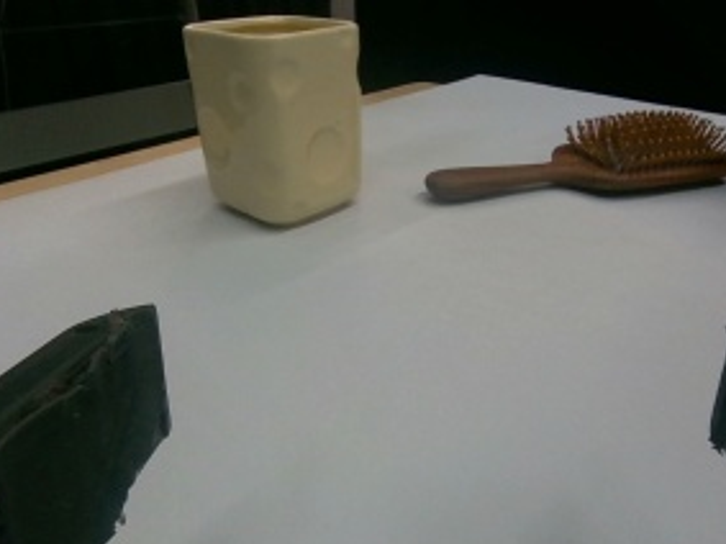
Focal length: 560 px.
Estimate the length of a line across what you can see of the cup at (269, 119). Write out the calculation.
Physical size ~ 9.8 cm
Edge pixels: (199, 123), (361, 116)
Size in the image = sqrt((361 - 199)**2 + (123 - 116)**2) = 162 px
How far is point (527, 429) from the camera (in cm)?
20.7
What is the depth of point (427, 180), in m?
0.378
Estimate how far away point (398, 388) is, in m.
0.227
